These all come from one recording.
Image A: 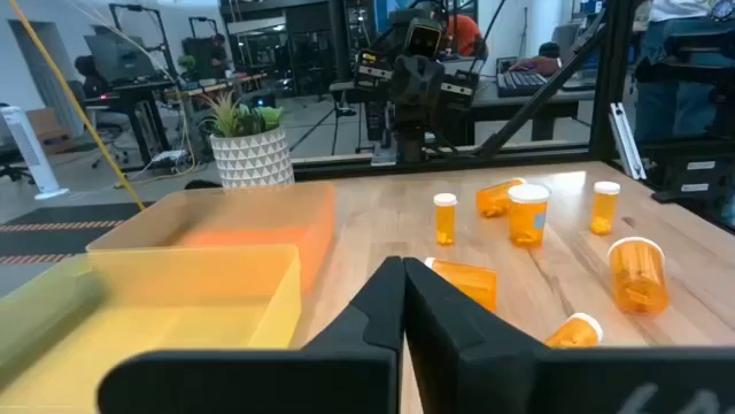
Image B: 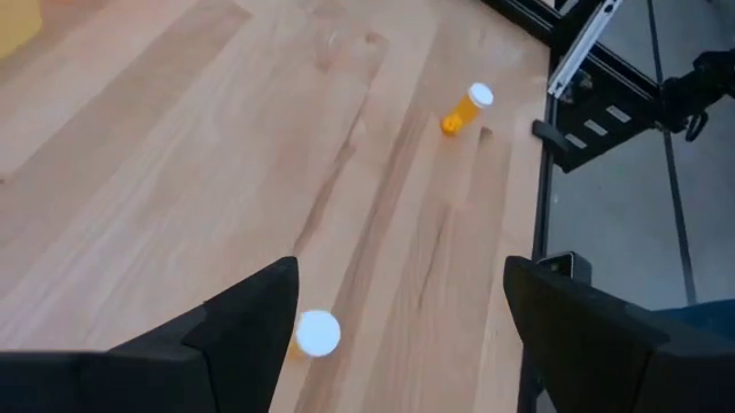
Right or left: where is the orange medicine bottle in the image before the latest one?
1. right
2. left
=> 1
